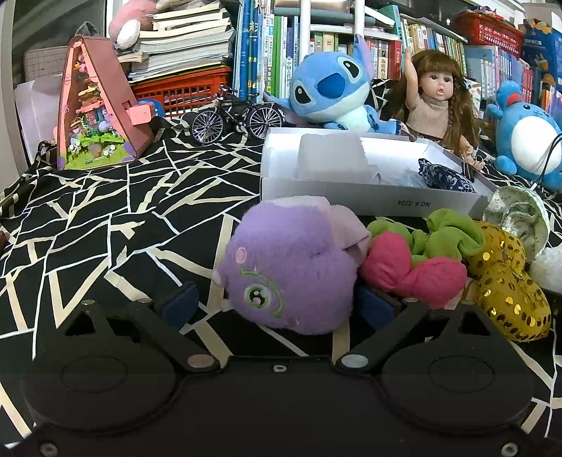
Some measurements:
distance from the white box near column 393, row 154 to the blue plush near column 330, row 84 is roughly 15.6 cm
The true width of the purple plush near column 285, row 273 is 7.4 cm.
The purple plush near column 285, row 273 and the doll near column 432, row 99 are 47.9 cm apart.
